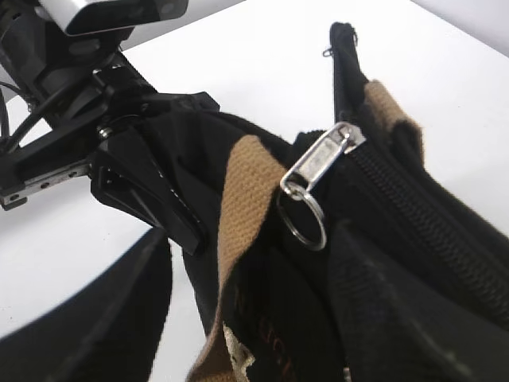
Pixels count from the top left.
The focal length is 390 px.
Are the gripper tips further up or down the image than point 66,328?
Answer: up
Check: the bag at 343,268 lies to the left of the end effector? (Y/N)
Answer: N
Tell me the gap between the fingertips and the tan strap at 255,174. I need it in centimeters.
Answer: 2.6 cm
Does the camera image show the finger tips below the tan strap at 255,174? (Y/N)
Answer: Y
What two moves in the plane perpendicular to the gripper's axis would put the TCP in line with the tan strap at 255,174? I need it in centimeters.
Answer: 0.1 cm to the right, 2.3 cm up
